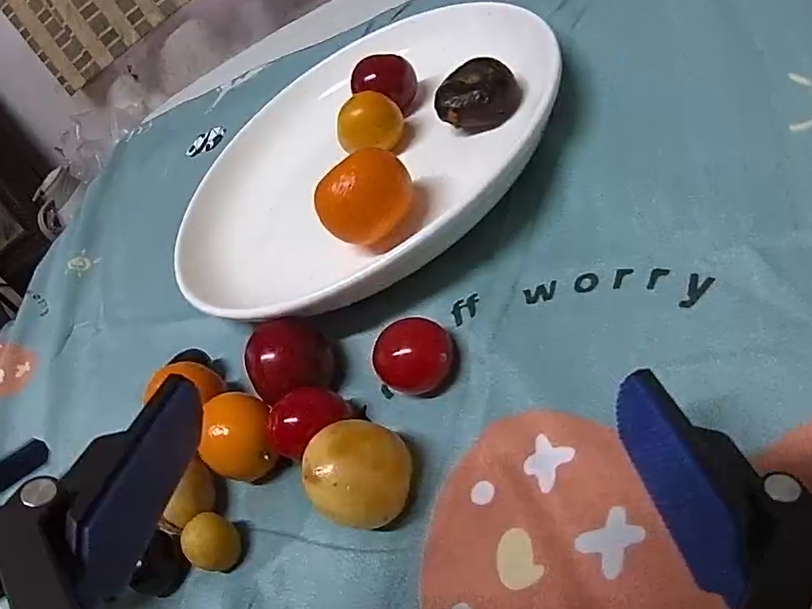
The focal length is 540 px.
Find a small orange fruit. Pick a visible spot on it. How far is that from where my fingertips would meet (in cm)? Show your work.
Where the fingertips would meet: pixel (418, 376), depth ≈ 12.9 cm
Small orange fruit: pixel (365, 197), depth ≈ 23.3 cm
Forward = object depth − fingertip depth = 23.3 − 12.9 = 10.4 cm
Right of the fingertips ≈ -2.2 cm
Down from the fingertips ≈ -5.0 cm
Total distance = √(forward² + right² + down²) = √(10.4² + (-2.2)² + (-5.0)²) = 11.7 cm
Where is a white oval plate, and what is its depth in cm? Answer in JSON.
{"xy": [253, 252], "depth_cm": 32.0}
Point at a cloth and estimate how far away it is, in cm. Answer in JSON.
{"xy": [786, 197], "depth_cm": 14.9}
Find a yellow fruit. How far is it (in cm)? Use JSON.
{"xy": [209, 539], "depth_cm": 17.4}
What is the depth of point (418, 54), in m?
0.37
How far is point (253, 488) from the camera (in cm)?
20.3
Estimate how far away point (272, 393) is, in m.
0.21
